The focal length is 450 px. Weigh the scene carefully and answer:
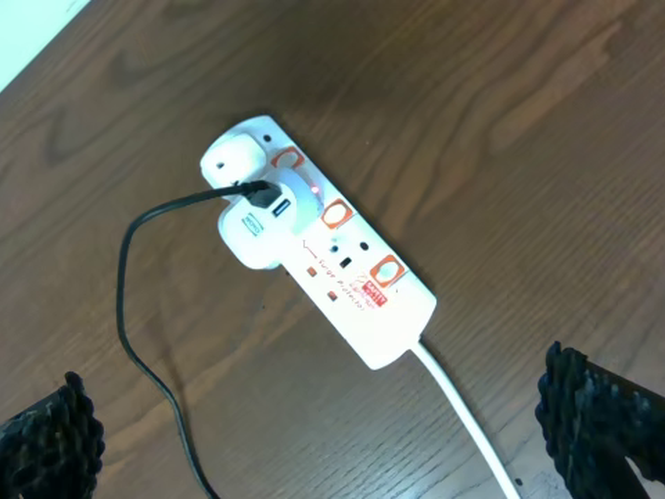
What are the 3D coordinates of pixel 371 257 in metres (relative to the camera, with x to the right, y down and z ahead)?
(0.027, 0.005, 0.318)

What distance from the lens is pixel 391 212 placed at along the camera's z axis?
1.123 feet

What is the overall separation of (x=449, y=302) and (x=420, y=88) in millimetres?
164

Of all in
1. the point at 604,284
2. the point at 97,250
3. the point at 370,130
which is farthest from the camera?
the point at 97,250

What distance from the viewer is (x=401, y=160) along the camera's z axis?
1.132 feet

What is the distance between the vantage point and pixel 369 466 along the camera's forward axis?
1.074 feet

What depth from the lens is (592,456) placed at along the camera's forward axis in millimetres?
76

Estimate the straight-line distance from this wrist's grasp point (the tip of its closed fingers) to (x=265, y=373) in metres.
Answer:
0.26

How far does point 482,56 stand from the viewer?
342mm

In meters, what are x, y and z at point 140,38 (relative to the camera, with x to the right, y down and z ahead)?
(-0.174, -0.191, 0.393)

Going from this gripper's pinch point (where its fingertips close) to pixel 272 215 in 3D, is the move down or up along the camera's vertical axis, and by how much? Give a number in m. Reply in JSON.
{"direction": "up", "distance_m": 0.057}

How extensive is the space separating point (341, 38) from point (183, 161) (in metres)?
0.17

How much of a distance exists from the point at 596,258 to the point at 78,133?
0.43 meters

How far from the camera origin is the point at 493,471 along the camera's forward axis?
0.31 meters

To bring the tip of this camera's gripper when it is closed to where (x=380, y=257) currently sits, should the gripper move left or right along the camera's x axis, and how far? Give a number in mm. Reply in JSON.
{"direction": "right", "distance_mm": 39}

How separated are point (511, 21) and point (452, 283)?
20.1cm

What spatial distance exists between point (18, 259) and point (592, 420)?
458 millimetres

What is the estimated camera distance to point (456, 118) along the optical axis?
341mm

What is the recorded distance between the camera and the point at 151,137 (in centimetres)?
38.1

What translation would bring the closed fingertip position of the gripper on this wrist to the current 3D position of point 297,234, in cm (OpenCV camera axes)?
(-1.8, -4.4, 20.6)

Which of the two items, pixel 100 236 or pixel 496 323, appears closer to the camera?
pixel 496 323

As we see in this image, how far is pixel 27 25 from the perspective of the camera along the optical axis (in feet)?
1.25

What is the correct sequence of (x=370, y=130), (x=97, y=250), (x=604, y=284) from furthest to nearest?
(x=97, y=250), (x=370, y=130), (x=604, y=284)

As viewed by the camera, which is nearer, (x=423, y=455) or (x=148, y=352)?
(x=423, y=455)

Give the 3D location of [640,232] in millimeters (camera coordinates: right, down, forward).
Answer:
(206, -12, 313)

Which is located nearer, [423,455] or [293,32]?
[423,455]

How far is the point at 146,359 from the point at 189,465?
9.1 cm
